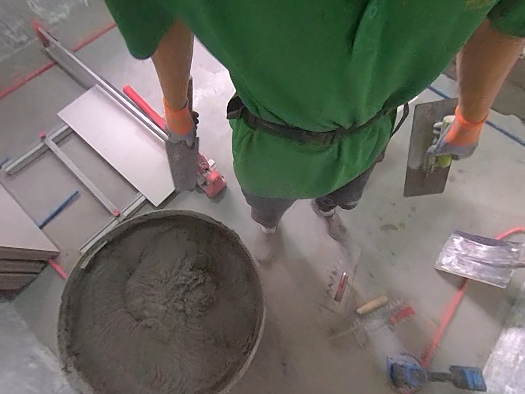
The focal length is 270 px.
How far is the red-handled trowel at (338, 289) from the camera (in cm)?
122.9
